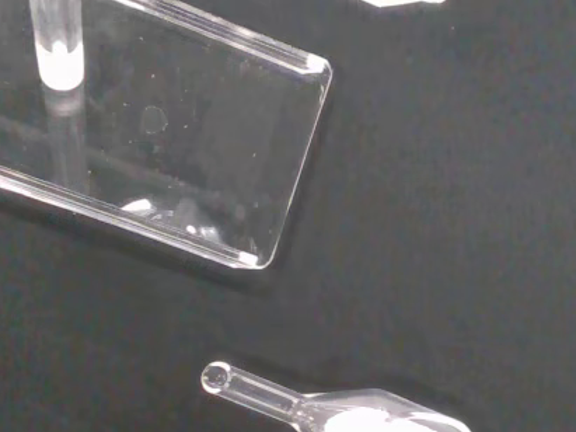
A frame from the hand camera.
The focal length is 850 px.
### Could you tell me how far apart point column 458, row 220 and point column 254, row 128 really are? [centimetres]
9.4

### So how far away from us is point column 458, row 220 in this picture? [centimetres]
35.7

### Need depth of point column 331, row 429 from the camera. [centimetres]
31.1

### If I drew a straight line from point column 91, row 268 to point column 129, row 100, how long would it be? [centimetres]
6.9

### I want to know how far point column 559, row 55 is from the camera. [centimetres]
39.2

